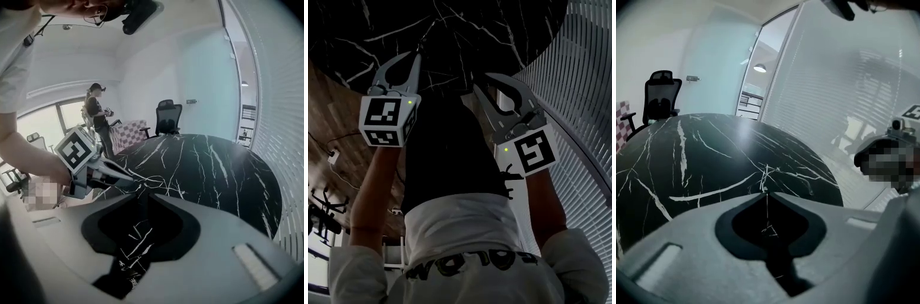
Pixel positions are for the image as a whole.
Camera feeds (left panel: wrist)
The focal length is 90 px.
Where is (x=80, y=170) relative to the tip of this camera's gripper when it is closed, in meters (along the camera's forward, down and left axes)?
(0.033, -0.016, 0.121)

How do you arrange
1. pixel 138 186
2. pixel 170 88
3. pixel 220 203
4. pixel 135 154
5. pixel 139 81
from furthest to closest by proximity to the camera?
1. pixel 139 81
2. pixel 170 88
3. pixel 135 154
4. pixel 138 186
5. pixel 220 203

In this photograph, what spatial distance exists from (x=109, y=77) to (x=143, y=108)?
1456 mm

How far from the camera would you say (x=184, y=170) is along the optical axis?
32.8cm

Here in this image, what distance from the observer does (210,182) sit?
25.2 cm

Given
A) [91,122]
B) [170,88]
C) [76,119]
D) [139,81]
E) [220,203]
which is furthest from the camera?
[76,119]

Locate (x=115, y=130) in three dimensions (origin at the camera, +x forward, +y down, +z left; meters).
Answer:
(1.417, -0.361, 0.620)

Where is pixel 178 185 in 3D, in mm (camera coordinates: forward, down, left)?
(267, 105, -86)

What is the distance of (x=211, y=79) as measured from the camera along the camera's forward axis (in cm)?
111.0

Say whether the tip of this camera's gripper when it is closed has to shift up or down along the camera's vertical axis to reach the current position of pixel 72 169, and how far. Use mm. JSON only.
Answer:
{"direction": "up", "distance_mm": 20}

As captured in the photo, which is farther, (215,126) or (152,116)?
(152,116)

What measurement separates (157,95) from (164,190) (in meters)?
2.095

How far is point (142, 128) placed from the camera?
5.213 ft

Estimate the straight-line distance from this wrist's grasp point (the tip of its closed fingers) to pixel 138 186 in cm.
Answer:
19.1

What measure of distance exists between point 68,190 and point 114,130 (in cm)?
145.9

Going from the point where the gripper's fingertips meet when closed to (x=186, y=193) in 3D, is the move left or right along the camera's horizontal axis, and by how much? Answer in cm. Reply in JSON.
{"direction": "right", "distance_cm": 11.6}

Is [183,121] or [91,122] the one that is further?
[183,121]

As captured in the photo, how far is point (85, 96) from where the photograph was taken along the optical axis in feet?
6.552

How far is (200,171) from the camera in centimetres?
30.6

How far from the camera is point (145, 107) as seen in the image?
215.0 centimetres

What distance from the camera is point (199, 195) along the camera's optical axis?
220 mm

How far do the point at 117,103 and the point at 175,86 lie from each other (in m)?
1.944

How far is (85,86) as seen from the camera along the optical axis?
1852 millimetres

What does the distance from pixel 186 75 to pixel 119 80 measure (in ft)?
6.665

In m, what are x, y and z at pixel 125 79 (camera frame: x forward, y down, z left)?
(2.072, -2.112, 0.729)

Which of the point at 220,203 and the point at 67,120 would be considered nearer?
the point at 220,203

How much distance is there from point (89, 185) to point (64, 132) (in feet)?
10.065
